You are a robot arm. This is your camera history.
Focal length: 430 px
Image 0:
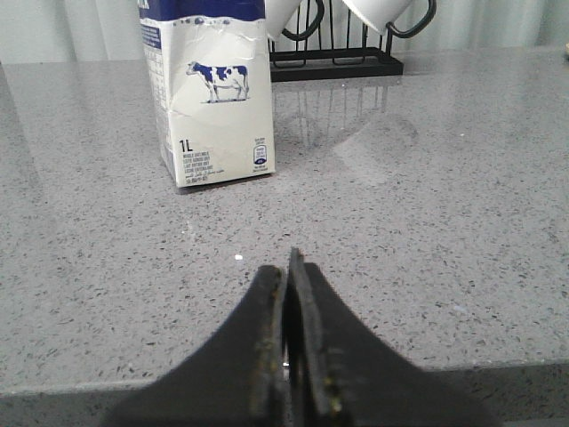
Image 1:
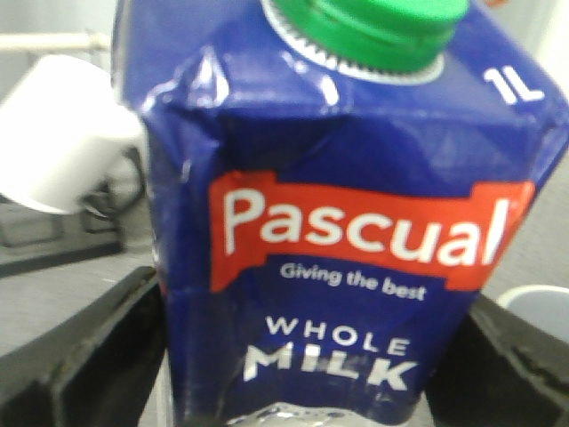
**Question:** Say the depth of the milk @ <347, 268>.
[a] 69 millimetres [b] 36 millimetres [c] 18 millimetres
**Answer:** [a] 69 millimetres

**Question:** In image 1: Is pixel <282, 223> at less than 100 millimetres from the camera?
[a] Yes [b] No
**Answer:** [a] Yes

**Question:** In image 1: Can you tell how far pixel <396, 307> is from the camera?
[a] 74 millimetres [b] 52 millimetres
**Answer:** [a] 74 millimetres

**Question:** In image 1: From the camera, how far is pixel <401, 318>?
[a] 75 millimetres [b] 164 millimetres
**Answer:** [a] 75 millimetres

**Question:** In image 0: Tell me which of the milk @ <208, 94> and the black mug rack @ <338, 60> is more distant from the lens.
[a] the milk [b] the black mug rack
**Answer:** [b] the black mug rack

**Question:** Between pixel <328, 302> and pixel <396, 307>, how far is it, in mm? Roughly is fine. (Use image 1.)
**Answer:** 12 millimetres.

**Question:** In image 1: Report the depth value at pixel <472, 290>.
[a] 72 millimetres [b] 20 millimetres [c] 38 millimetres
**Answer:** [a] 72 millimetres

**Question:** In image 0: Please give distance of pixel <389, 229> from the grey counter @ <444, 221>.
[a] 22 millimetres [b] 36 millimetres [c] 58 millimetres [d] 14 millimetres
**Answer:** [b] 36 millimetres

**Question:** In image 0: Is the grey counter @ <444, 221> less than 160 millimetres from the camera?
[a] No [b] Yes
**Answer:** [a] No

